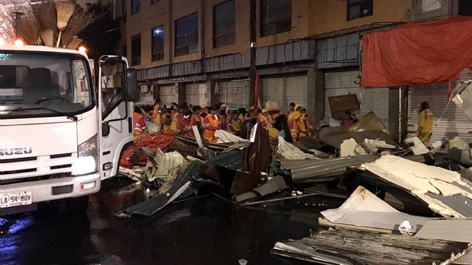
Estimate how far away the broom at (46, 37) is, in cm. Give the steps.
Edge pixels: (48, 29), (48, 46)
Real size: about 28.4 cm
Size in the image = 46 - 29 = 17 px
Focal length: about 400 px
Depth = focal length * real size / size in the image = 400 * 28.4 / 17 = 668.2 cm
